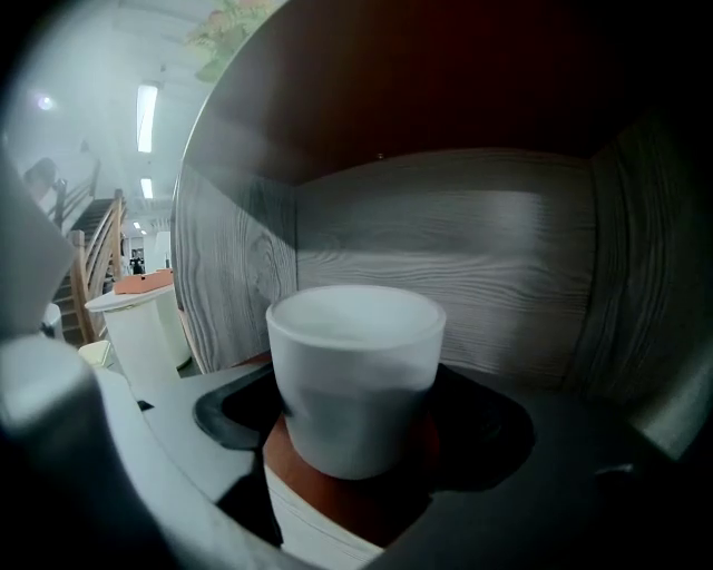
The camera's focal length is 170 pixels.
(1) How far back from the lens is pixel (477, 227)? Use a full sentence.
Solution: In this image, the depth of pixel (477, 227) is roughly 10.5 cm.
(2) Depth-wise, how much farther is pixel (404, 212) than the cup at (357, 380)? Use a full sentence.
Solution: The depth of pixel (404, 212) minus the depth of the cup at (357, 380) comes out to 7.3 cm.
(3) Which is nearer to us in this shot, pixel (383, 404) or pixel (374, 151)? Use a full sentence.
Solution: Of pixel (383, 404) and pixel (374, 151), the lower depth value goes to pixel (383, 404).
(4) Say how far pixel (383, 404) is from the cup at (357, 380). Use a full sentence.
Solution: Going straight from pixel (383, 404) to the cup at (357, 380) covers 1.9 cm.
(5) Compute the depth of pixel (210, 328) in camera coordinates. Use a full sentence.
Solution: From the lens, pixel (210, 328) is about 12.9 cm away.
